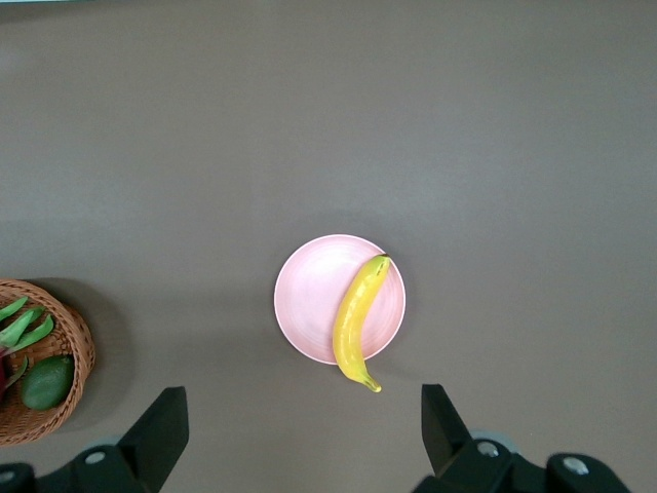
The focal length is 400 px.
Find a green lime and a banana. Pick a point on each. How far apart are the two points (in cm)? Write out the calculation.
Green lime: pixel (48, 380), depth ≈ 56.7 cm
Banana: pixel (368, 281), depth ≈ 57.8 cm
Difference across the image ≈ 48.2 cm
Depth difference = 57.8 − 56.7 = 1.1 cm
Straight-line distance = √(difference across the image² + depth difference²) = √(48.2² + 1.1²) = 48.2 cm
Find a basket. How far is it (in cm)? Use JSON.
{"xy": [24, 425], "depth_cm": 58.5}
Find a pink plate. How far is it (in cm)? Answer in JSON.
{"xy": [315, 276], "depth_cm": 61.4}
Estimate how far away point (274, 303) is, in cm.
60.5
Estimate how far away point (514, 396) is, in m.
0.618
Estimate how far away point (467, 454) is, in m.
0.103
